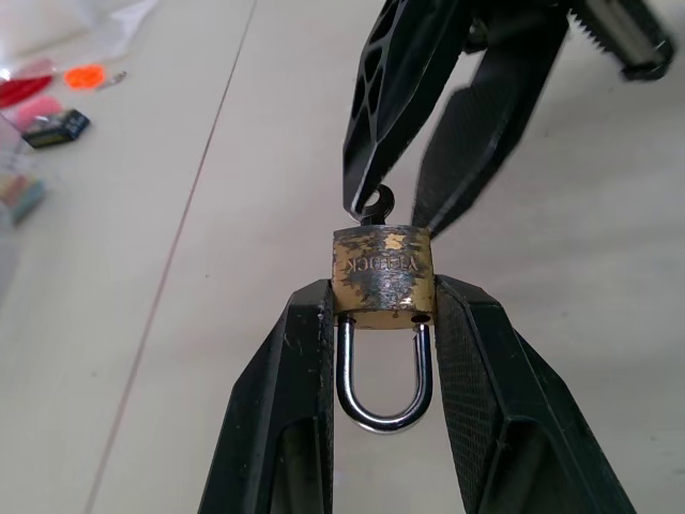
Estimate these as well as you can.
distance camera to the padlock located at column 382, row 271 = 9 cm.
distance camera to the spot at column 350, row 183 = 11 cm.
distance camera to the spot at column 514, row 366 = 6 cm.
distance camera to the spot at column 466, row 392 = 7 cm.
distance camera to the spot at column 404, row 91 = 10 cm.
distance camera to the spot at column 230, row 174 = 27 cm.
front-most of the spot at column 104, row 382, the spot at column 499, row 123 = The spot at column 499, row 123.
